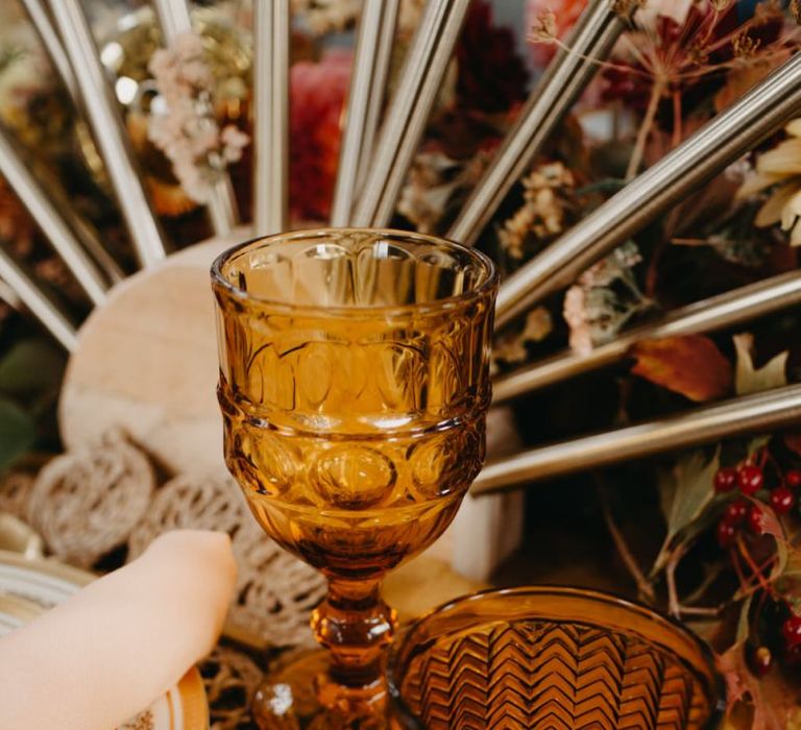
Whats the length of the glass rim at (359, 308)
Approximately 8.5 centimetres.
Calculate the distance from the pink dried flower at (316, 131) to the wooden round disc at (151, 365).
Approximately 12.5 centimetres.
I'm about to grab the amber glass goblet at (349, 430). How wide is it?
Approximately 8.0 centimetres.
